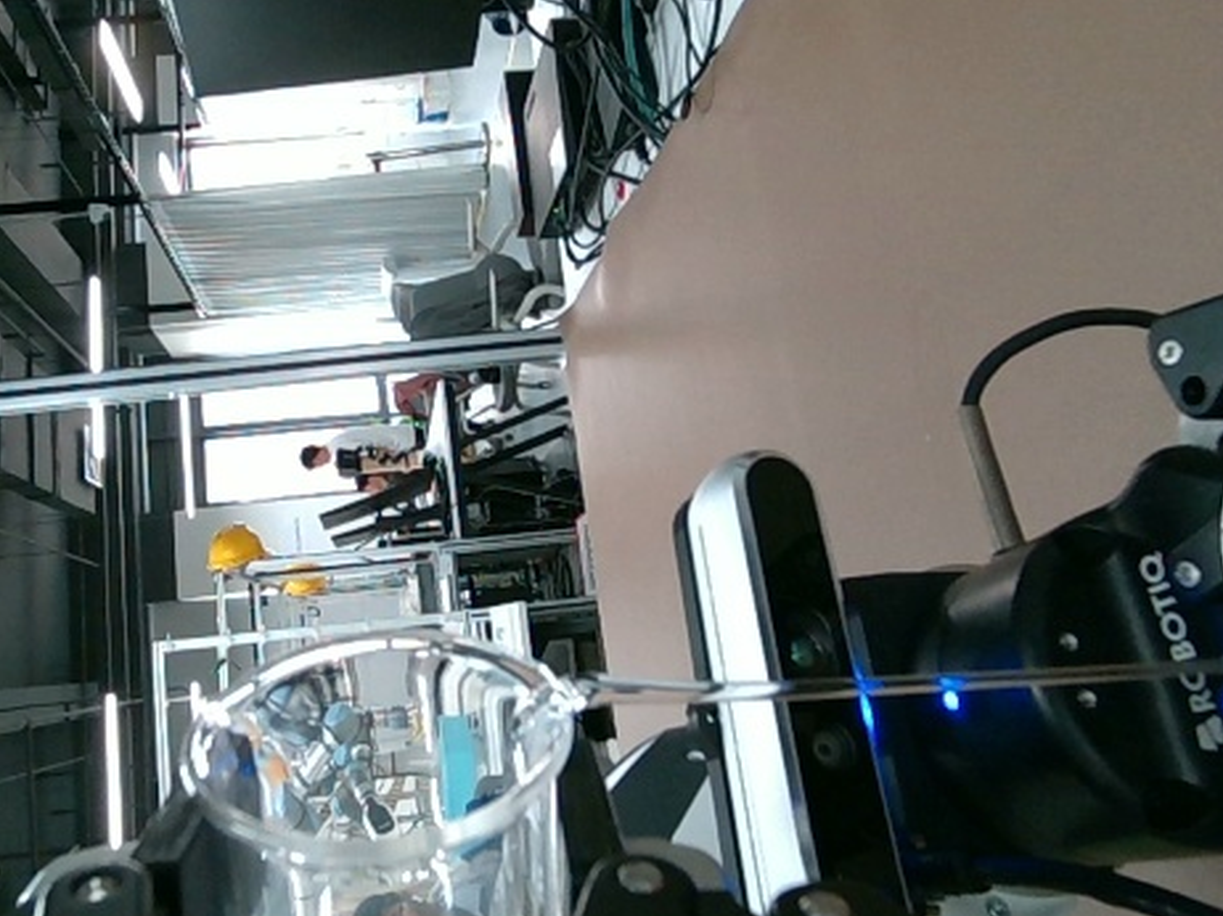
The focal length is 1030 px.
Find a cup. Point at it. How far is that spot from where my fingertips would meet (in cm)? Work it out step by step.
Where the fingertips would meet: pixel (399, 782), depth ~ 16.4 cm
Cup: pixel (374, 774), depth ~ 16.4 cm
Ahead = object depth - fingertip depth = 16.4 - 16.4 = 0.0 cm
Right of the fingertips ~ -0.4 cm
Down from the fingertips ~ -0.1 cm
Total distance = sqrt(ahead**2 + right**2 + down**2) = sqrt(0.0**2 + (-0.4)**2 + (-0.1)**2) = 0.4 cm
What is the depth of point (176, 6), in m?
1.01
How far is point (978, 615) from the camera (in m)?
0.22
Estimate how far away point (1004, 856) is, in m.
0.22
